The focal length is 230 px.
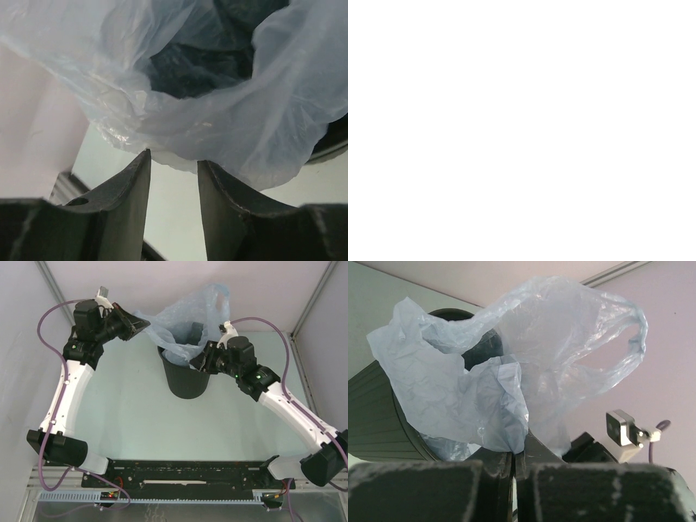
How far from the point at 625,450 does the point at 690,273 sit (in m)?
0.661

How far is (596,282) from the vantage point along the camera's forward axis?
0.808m

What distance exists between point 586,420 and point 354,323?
756 millimetres

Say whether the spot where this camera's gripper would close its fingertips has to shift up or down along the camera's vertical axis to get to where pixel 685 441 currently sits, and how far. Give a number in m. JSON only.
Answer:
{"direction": "down", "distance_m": 0.137}

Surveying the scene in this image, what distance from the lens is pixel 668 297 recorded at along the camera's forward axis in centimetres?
72.1

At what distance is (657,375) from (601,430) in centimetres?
26.2

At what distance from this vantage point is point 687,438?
719 millimetres

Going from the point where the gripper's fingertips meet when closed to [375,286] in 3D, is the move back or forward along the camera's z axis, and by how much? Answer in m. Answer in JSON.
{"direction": "forward", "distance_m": 0.367}

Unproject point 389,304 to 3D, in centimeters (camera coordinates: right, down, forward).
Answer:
(-31.0, -20.4, 53.7)

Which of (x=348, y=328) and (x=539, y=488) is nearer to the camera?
(x=539, y=488)

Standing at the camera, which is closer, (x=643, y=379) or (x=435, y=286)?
(x=435, y=286)

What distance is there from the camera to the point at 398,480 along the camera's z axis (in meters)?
0.032

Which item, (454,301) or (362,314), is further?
(454,301)

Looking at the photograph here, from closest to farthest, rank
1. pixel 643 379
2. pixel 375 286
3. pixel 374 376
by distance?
pixel 374 376 < pixel 375 286 < pixel 643 379

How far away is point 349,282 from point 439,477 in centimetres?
60.7

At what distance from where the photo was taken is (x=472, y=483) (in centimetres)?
3.3

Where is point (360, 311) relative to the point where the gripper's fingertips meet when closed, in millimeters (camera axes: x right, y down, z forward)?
(-333, -185, 329)

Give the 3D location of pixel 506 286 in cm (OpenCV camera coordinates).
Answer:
(-5.1, -33.4, 74.0)

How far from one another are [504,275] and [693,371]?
62.9 cm

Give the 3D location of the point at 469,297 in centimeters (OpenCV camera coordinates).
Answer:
(-16.9, -30.6, 75.3)

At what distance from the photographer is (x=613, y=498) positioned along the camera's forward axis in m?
0.031

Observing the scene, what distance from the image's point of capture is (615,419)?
33.5 cm

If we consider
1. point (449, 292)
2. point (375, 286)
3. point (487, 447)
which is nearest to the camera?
point (487, 447)

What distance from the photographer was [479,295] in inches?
30.06

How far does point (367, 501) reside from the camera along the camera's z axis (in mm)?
30

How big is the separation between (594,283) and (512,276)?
30.8 centimetres

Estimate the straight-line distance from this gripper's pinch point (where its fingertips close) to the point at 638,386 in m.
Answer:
0.743
